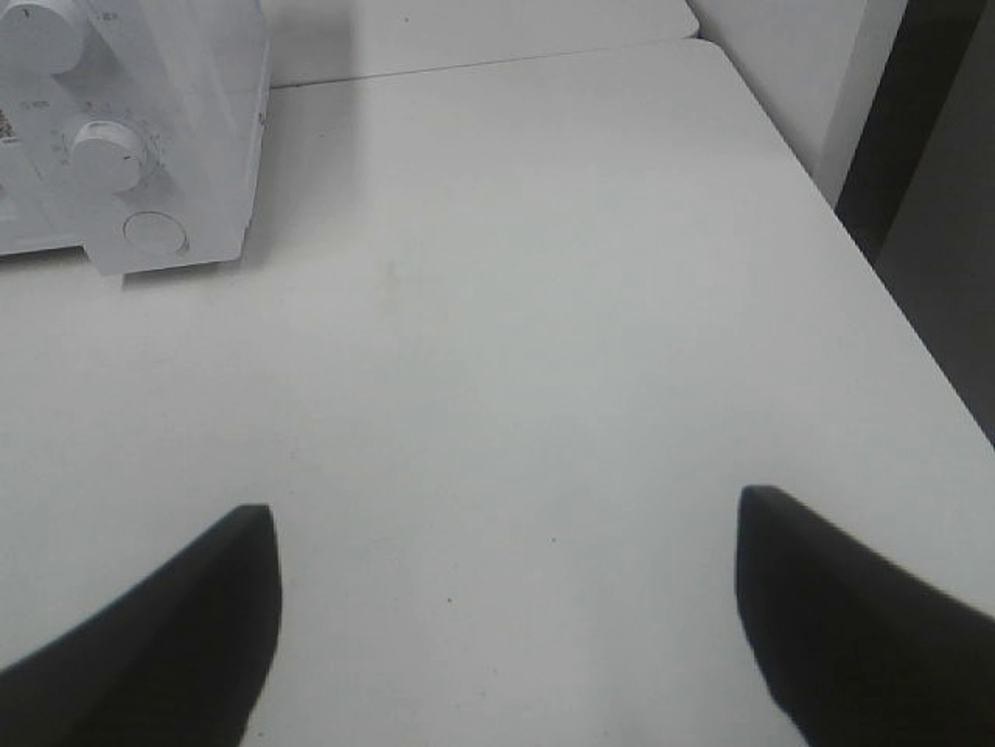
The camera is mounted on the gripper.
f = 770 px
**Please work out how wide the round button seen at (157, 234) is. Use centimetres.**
around 3.6 centimeters

